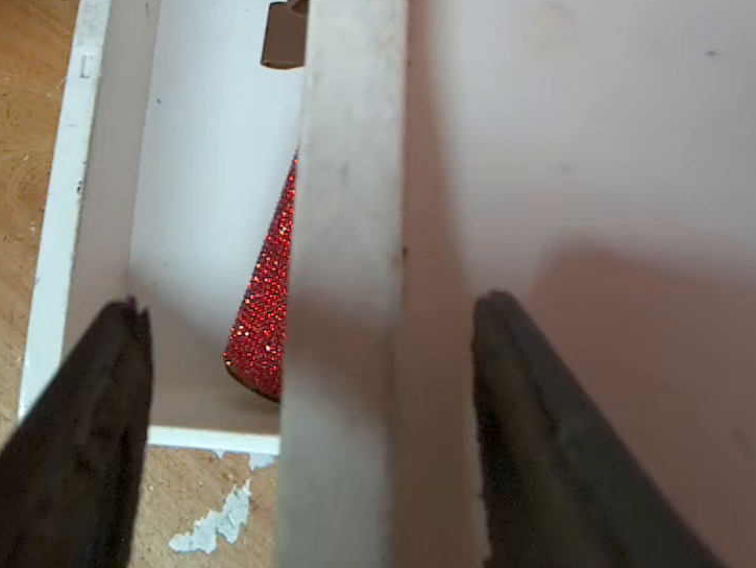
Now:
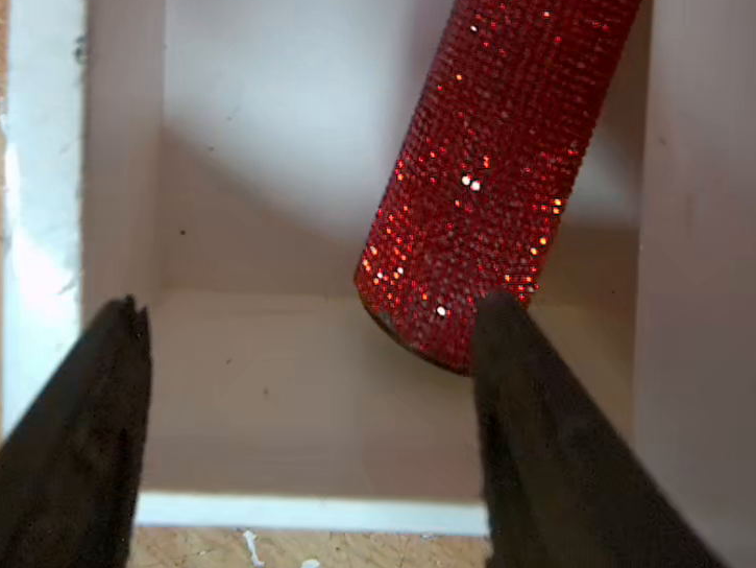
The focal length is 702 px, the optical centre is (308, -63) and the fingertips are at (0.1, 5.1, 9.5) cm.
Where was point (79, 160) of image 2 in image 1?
[73, 243]
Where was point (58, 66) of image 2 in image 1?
[67, 195]
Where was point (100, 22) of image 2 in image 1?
[92, 177]
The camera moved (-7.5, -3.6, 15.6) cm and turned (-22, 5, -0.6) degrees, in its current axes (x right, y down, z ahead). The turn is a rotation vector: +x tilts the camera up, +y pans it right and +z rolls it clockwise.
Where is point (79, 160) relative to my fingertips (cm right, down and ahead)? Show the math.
Match in image 1: (73, 243)
Lens distortion: small, but non-square pixels can throw off triangulation
Estimated depth ≈ 12.2 cm
Right of the camera ≈ -4.0 cm
Down from the camera ≈ 3.6 cm
Offset = (right, down, depth) − fingertips = (-4.0, 3.6, 12.2) − (0.1, 5.1, 9.5) = (-4.1, -1.5, 2.7) cm
Is that point where the fingertips would close? no
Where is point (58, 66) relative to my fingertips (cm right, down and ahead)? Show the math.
Match in image 1: (67, 195)
Lens distortion: small, but non-square pixels can throw off triangulation
Estimated depth ≈ 12.2 cm
Right of the camera = (x − centre x) × depth / focal length = (58 − 308) × 12.2 / 702 = -4.3 cm
Down from the camera = (y − centre y) × depth / focal length = (66 − (-63)) × 12.2 / 702 = 2.2 cm
Offset = (right, down, depth) − fingertips = (-4.3, 2.2, 12.2) − (0.1, 5.1, 9.5) = (-4.4, -2.9, 2.7) cm
Is that point where the fingertips would close? no
